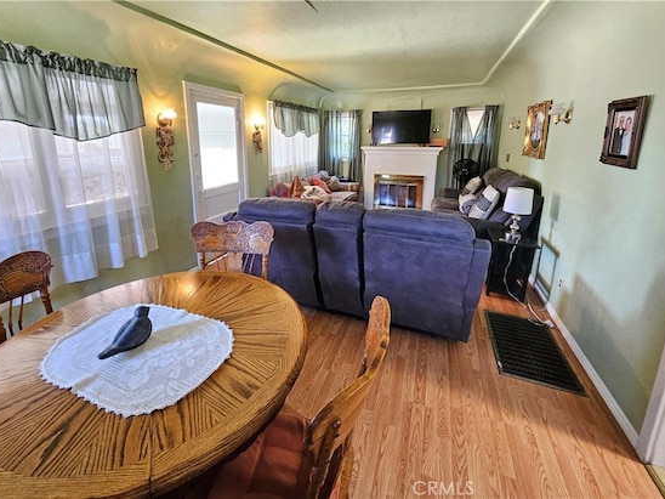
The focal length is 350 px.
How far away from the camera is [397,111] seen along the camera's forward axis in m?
6.88

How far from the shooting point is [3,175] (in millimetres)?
1921

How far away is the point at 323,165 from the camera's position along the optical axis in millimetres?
7734

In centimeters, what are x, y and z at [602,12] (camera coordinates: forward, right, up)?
(241, 178, 157)

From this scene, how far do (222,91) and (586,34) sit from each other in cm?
352

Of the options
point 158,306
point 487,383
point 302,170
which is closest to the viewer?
point 158,306

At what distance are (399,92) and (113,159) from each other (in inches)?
226

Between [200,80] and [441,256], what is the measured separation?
3.22 m

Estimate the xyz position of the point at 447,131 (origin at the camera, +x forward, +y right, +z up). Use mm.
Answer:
(6897, 2201, 2282)

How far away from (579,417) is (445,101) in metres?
6.11

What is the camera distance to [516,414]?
76.6 inches

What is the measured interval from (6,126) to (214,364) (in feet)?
6.86

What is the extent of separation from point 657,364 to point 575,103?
2.20 m

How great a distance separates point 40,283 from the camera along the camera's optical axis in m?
1.44

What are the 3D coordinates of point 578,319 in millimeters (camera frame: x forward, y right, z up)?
(2521, 1698, -489)

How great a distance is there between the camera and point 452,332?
8.13 feet

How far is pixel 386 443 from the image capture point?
1.73 m

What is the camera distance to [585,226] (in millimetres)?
2544

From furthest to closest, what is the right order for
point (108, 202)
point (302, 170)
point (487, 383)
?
point (302, 170), point (108, 202), point (487, 383)

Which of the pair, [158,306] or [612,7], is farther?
[612,7]

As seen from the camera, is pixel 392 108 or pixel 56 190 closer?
pixel 56 190

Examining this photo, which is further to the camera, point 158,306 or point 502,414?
point 502,414

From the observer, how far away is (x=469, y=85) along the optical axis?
6.36 meters
